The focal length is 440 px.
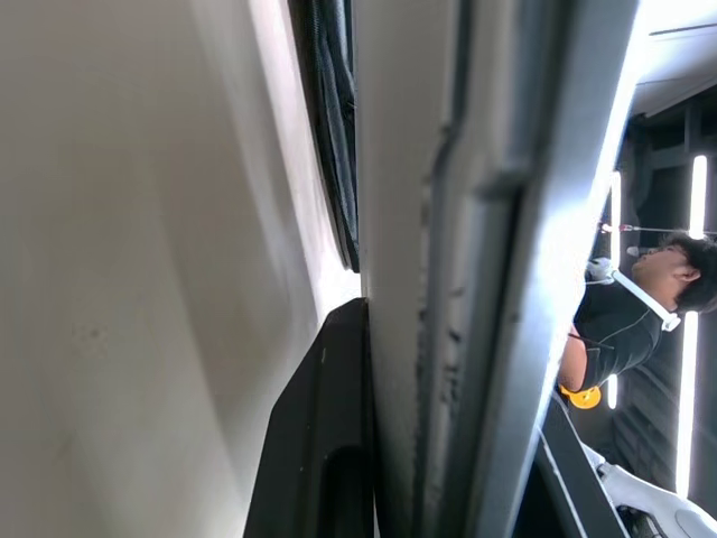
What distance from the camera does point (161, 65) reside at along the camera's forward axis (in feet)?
0.276

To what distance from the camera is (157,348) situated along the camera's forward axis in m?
0.076

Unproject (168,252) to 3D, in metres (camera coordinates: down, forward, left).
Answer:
(-0.003, 0.081, 0.035)

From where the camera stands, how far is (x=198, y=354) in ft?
0.281

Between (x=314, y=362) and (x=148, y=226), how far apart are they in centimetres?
3.8

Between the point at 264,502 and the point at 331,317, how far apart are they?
1.21 inches

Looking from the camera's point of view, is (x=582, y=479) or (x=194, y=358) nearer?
(x=582, y=479)

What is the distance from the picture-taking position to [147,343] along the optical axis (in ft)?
0.244

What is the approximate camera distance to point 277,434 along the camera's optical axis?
6.1 cm

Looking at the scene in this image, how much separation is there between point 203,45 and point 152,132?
0.033 m

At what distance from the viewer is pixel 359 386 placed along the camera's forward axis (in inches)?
2.53

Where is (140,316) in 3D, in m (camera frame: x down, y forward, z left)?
(0.008, 0.074, 0.037)

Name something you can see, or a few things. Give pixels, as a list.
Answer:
- person [627, 314]

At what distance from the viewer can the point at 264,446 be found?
0.061 m

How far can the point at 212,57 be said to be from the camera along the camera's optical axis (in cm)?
10.4

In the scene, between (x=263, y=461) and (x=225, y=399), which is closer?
(x=263, y=461)

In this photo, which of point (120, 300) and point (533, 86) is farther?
point (120, 300)
